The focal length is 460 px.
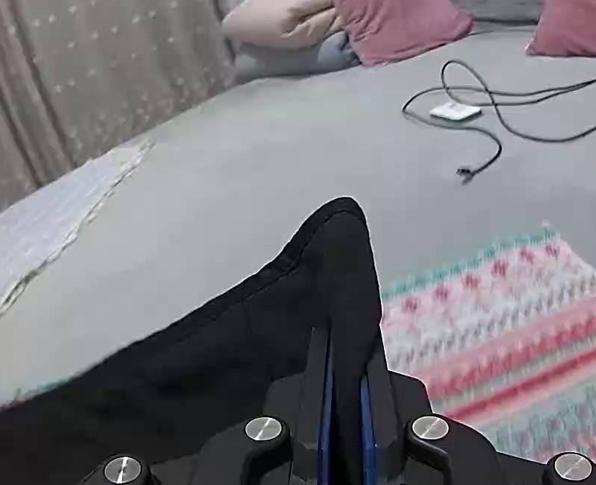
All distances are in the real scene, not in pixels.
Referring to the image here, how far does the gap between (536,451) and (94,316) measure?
0.47 metres

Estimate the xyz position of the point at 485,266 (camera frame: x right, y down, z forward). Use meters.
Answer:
(0.161, 0.022, 0.375)

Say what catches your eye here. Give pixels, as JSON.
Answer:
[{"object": "charger cable", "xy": [497, 115]}]

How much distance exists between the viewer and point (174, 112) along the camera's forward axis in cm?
237.7

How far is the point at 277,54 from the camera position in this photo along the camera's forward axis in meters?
1.41

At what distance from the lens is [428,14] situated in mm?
1217

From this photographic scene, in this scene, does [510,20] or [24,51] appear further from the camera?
[24,51]

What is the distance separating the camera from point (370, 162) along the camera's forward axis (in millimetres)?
632

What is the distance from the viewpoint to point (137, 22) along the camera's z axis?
2.11 meters

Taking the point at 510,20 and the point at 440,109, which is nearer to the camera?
the point at 440,109

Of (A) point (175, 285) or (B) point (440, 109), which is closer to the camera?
(A) point (175, 285)

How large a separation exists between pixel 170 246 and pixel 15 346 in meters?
0.25

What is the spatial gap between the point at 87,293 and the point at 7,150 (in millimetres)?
1737

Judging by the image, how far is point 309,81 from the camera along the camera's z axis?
1260 mm

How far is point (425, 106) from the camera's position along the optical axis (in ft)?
2.55

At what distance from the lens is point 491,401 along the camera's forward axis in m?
0.26

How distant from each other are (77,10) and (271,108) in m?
1.54

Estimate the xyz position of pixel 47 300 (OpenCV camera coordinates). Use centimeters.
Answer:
(-34.9, 8.4, 56.9)
